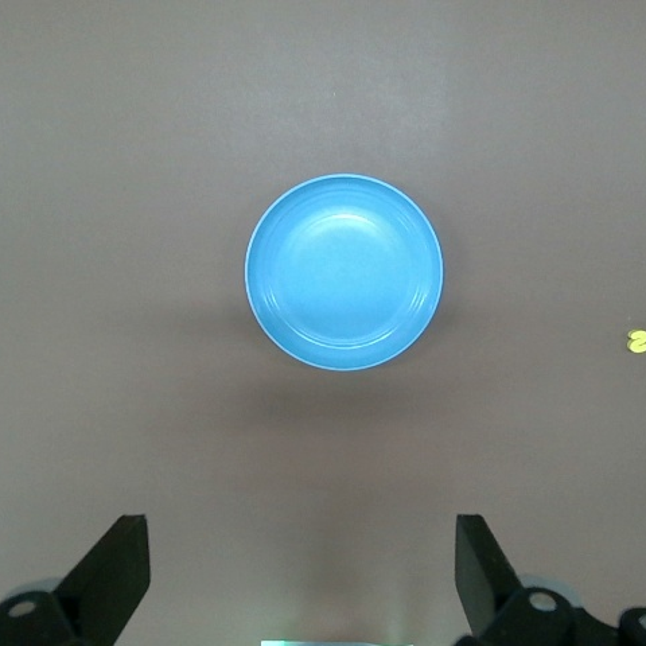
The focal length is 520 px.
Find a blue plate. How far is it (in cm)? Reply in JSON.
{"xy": [342, 259], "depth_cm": 53.3}
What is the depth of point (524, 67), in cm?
49.4
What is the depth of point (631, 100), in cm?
50.1
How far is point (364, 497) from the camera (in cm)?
60.5
